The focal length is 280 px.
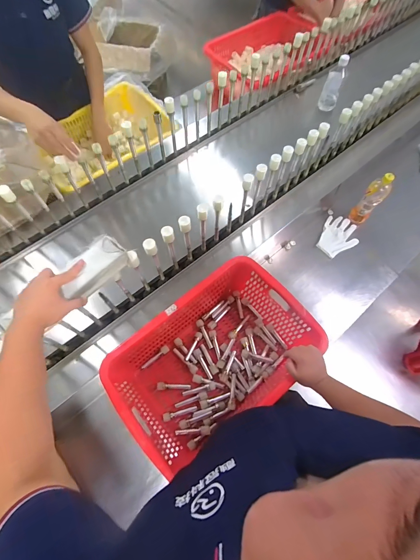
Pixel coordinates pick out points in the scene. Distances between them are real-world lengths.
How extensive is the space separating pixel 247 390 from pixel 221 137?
2.820 feet

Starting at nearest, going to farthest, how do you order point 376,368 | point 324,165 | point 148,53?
point 324,165 → point 376,368 → point 148,53

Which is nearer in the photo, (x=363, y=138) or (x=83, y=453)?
(x=83, y=453)

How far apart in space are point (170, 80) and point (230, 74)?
6.022 ft

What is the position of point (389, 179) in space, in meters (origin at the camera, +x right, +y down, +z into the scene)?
(0.543, -0.305, 0.859)

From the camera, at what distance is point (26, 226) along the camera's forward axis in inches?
33.33

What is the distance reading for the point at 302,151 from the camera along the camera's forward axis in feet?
2.528

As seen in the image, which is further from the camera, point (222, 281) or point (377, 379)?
point (377, 379)

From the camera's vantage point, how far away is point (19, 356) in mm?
424

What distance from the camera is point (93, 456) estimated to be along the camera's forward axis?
2.656ft

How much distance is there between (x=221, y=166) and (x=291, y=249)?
1.357 feet

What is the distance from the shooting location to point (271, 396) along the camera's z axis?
2.167ft

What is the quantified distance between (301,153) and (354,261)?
42.1 cm

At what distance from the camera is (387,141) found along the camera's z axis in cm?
99.5

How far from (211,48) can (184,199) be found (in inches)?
27.69

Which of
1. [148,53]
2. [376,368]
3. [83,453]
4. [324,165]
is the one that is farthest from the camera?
[148,53]

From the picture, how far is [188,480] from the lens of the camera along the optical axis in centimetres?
34.4

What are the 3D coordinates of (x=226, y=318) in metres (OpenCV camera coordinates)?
(0.054, 0.124, 0.906)

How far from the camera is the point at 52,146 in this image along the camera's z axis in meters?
0.689

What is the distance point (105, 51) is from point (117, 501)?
247.5 centimetres

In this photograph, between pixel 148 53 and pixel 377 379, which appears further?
pixel 148 53

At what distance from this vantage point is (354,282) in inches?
39.44

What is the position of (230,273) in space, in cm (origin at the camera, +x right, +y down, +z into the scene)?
(5.9, -1.8, 81.9)
